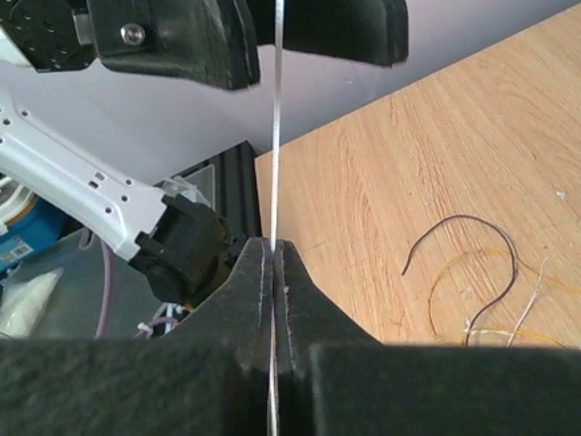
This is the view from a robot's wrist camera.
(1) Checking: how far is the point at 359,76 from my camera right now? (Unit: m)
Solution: I'd estimate 0.783 m.
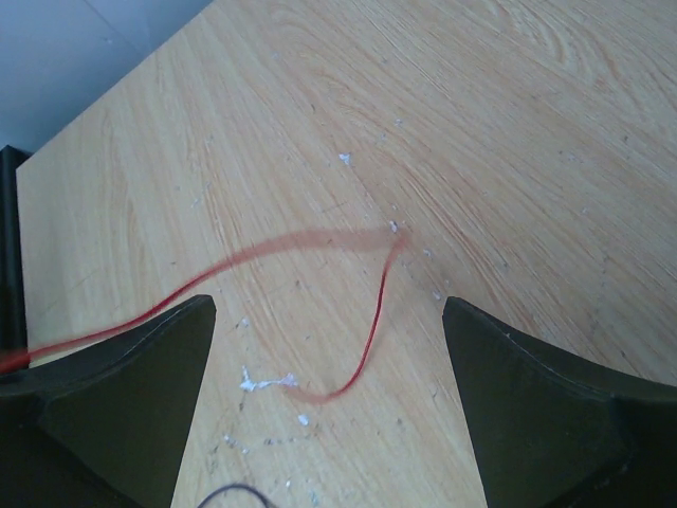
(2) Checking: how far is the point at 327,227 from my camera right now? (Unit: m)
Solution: I'd estimate 0.275 m.
